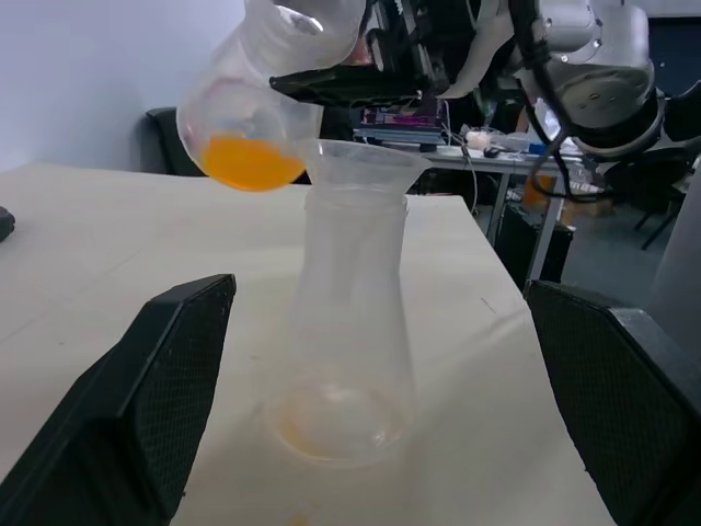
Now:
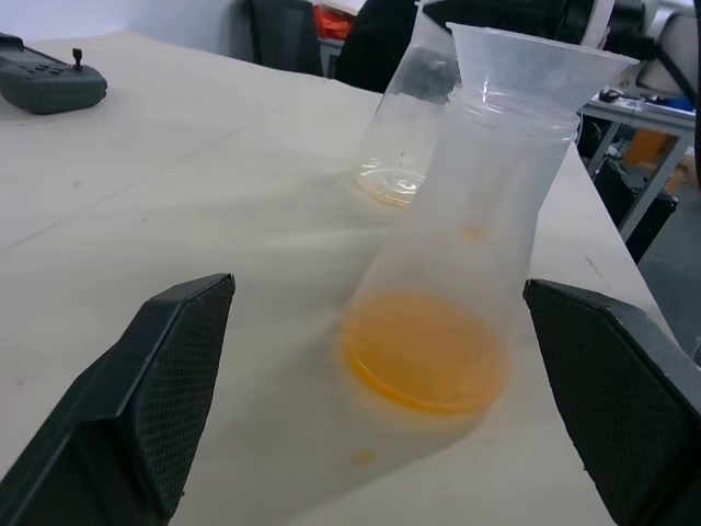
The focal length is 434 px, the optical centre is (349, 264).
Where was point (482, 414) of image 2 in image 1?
[397, 457]
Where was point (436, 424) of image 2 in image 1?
[356, 476]
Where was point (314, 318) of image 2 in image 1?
[236, 403]
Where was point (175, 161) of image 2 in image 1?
[90, 282]
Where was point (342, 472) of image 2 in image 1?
out of view
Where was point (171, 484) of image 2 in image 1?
on the gripper
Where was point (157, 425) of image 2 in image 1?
on the gripper
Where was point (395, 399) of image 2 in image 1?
[317, 461]
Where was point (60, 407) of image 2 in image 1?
on the gripper
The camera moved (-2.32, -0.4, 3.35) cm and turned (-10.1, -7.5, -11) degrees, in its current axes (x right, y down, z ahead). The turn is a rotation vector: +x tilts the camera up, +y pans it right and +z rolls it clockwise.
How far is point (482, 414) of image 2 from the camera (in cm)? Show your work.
Match in image 1: (397, 457)
Lens distortion: small
With the camera's turn undone = (397, 457) rotated by (10.1, 7.5, 11) degrees = (421, 385)
Shift in x = 421 - 482 = -61 px
Pixels from centre = 421 - 349 = 72 px
Depth = (focal length * move right - pixels from centre * move ahead) / shift = (434 * (-2.32) - 72 * 3.35) / (-61) = (-1006.88 - 241.2) / (-61) = -1248.08 / (-61) = 20.5 cm
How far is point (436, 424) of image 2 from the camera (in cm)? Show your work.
Match in image 1: (356, 476)
Lens distortion: small
With the camera's turn undone = (356, 476) rotated by (10.1, 7.5, 11) degrees = (379, 392)
Shift in x = 379 - 436 = -57 px
Pixels from centre = 379 - 349 = 30 px
Depth = (focal length * move right - pixels from centre * move ahead) / shift = (434 * (-2.32) - 30 * 3.35) / (-57) = (-1006.88 - 100.5) / (-57) = -1107.38 / (-57) = 19.4 cm
